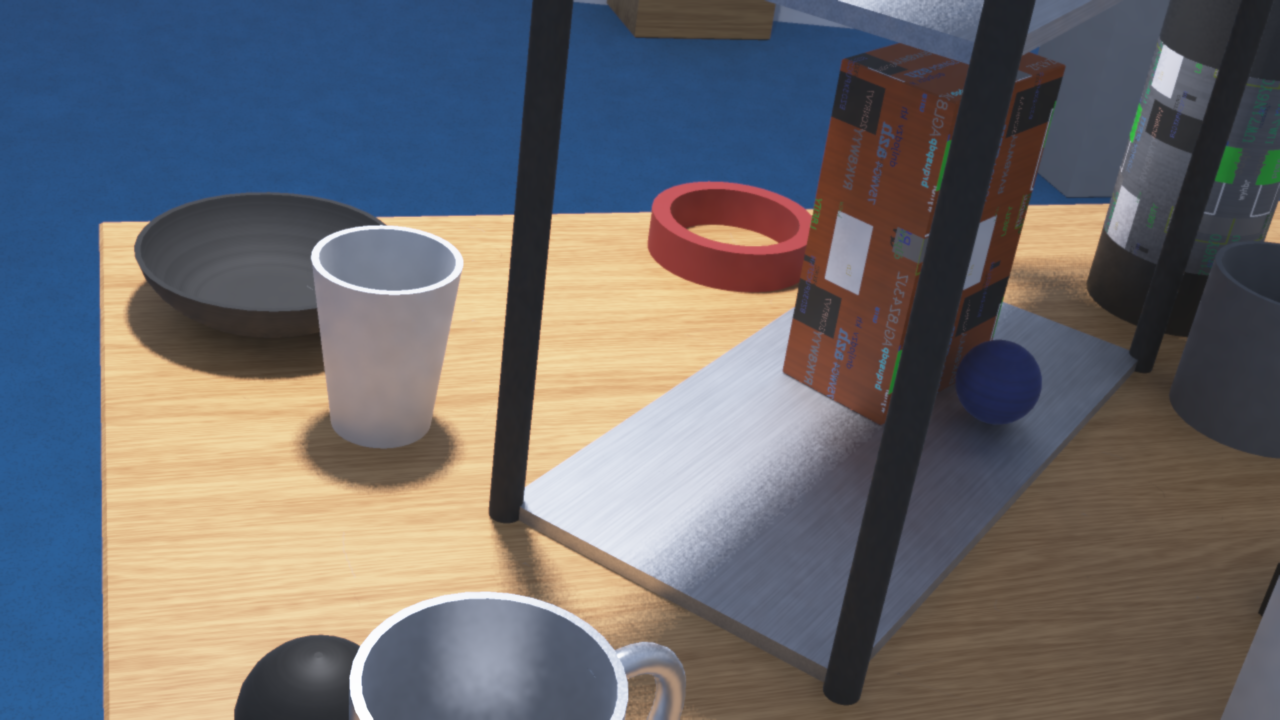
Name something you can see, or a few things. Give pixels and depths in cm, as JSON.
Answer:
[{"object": "ball", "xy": [998, 382], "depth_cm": 74.1}, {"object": "box", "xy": [894, 218], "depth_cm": 71.0}]

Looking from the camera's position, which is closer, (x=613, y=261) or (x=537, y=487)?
(x=537, y=487)

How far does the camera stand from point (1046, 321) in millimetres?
871

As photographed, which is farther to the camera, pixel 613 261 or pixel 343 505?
pixel 613 261

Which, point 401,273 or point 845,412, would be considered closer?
point 401,273

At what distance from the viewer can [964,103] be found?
47.3 centimetres

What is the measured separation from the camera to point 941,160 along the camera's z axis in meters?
0.683

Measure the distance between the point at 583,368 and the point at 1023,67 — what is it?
0.840 ft

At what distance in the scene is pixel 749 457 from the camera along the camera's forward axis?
71.5 centimetres

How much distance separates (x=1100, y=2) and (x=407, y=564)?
0.339 m

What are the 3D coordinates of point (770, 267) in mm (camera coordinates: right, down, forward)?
(73, -52, 870)

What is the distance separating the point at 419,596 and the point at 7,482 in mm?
1167

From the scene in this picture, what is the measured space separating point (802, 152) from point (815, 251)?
1978 millimetres

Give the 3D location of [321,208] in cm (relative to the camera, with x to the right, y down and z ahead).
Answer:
(-17.1, -8.1, 83.4)

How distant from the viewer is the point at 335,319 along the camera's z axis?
66.4 centimetres

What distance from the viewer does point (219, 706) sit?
1.801 ft

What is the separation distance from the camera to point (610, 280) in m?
0.867

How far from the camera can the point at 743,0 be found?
10.285ft
